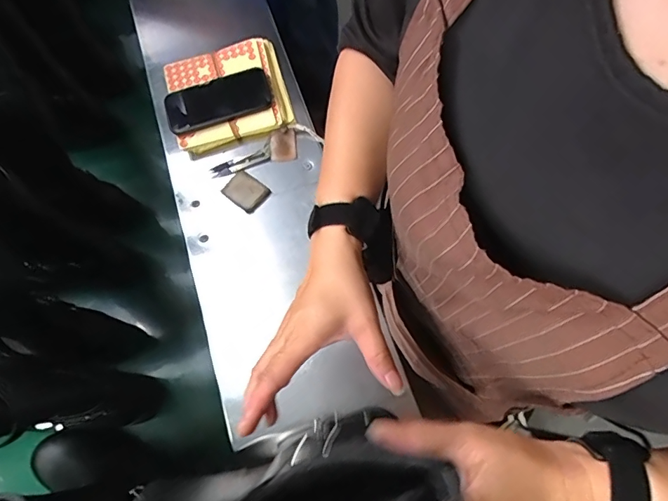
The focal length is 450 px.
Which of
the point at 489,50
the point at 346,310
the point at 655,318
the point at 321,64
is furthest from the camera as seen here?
the point at 321,64

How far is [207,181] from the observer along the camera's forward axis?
0.713 m

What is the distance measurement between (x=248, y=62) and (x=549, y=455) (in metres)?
0.714

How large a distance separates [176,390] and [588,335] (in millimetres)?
600

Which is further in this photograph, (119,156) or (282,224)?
(119,156)

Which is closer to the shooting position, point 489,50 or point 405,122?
point 489,50

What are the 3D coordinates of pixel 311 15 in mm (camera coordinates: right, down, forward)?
(-58, -614, 1172)

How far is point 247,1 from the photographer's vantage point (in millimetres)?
1066

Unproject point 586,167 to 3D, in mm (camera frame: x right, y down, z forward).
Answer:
(104, -34, 183)

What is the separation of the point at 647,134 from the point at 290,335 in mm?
268

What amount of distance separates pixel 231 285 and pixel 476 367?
38.5 cm

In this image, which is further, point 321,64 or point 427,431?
point 321,64

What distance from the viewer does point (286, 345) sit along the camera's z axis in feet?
1.168

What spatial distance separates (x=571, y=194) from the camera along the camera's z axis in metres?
0.190

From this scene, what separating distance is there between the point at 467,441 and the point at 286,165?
53.5cm

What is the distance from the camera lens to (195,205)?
700 millimetres

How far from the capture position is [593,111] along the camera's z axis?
6.94 inches

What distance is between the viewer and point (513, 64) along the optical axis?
201mm

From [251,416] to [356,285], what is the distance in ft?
0.413

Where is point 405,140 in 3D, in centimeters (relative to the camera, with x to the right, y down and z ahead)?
(4.1, -6.3, 25.7)

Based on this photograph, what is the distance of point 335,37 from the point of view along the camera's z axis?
1.356m

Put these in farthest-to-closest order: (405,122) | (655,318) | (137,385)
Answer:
1. (137,385)
2. (405,122)
3. (655,318)

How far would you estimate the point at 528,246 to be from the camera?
0.690 ft
